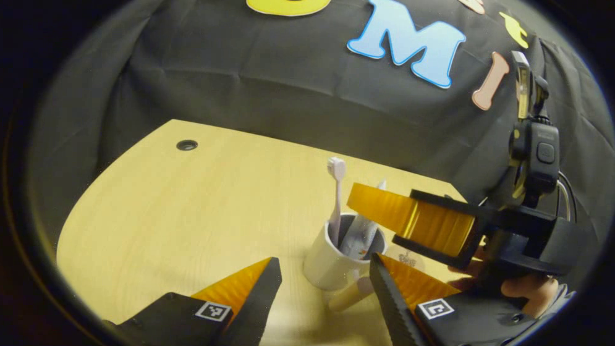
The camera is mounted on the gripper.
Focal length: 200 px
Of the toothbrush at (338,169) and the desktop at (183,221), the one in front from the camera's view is the toothbrush.
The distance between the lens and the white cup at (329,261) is 20.4 centimeters.
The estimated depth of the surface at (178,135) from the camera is 49.0 centimeters.
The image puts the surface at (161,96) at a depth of 53.3 centimeters.
